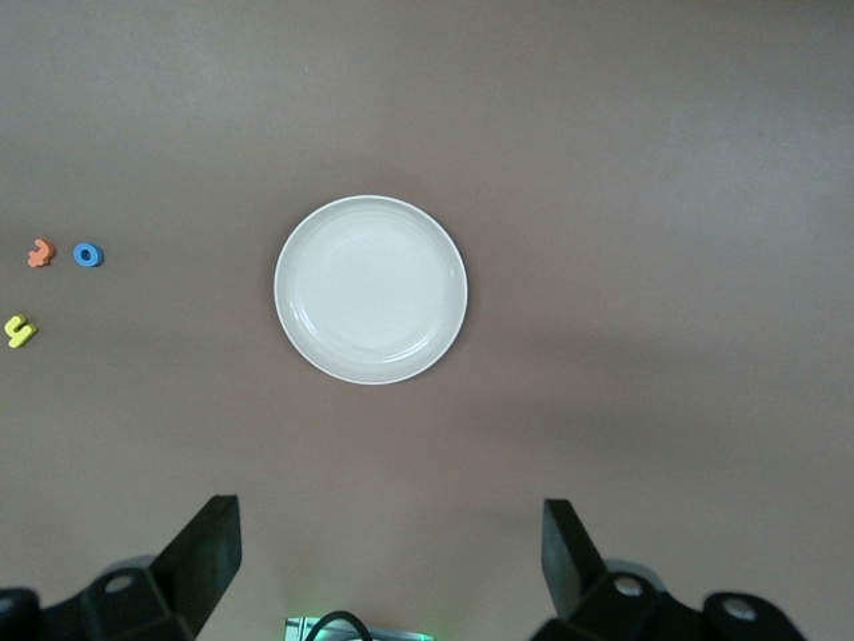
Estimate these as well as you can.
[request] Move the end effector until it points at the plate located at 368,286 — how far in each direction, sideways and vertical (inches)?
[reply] 2.0 inches to the left and 2.1 inches up.
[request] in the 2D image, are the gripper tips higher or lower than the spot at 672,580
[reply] Higher.
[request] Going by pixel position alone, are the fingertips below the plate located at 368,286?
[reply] Yes.
